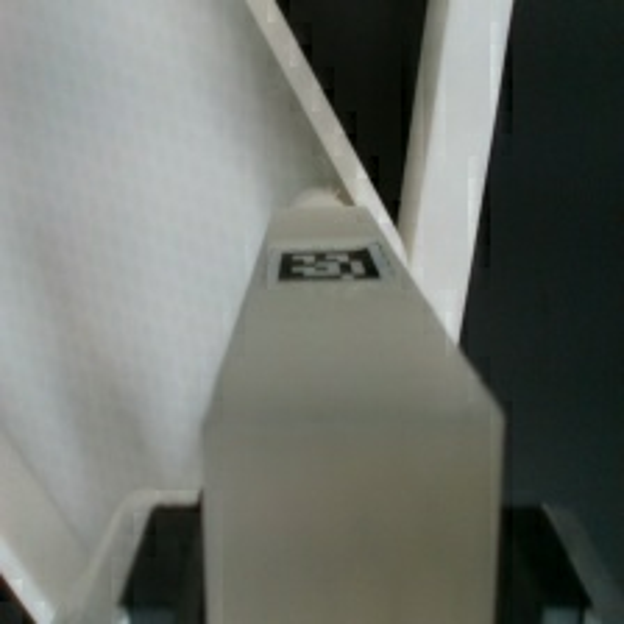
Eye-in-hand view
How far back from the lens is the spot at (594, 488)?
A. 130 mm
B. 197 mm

B

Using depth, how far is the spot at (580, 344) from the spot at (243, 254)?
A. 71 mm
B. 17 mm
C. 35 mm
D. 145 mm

D

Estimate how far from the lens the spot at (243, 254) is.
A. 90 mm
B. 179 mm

B

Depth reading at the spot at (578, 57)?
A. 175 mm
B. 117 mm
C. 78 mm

A

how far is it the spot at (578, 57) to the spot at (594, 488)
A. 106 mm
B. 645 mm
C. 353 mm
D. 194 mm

A

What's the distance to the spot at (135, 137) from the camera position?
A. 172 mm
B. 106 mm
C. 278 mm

A

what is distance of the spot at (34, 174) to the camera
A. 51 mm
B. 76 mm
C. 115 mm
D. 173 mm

D

